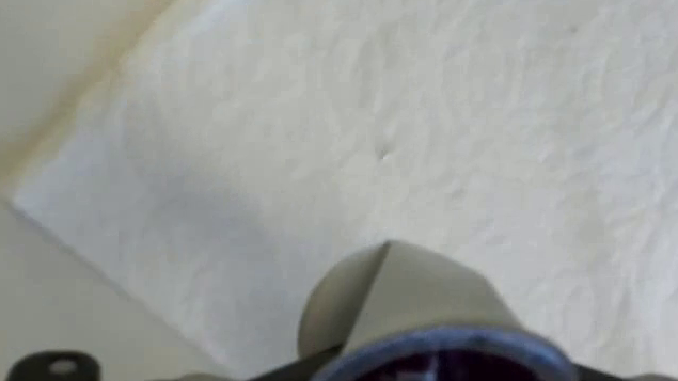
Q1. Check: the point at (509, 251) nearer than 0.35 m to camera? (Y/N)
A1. Y

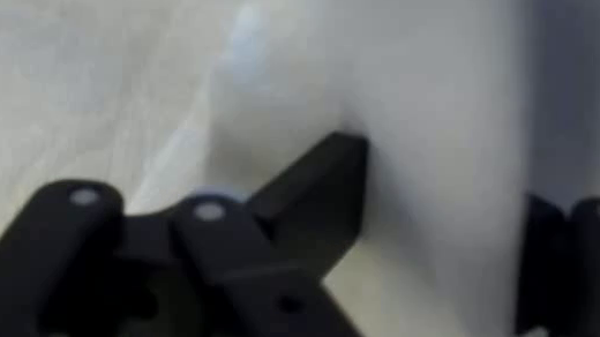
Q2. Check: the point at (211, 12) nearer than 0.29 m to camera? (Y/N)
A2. Y

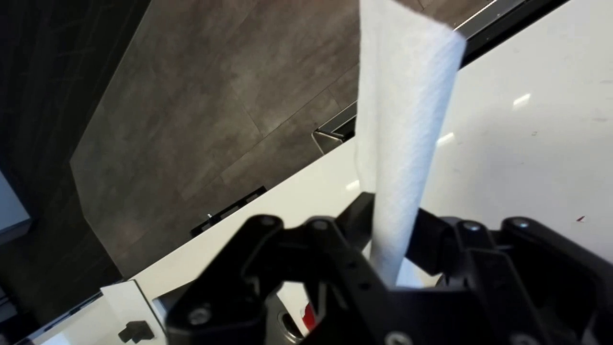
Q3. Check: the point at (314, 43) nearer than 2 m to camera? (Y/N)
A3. Y

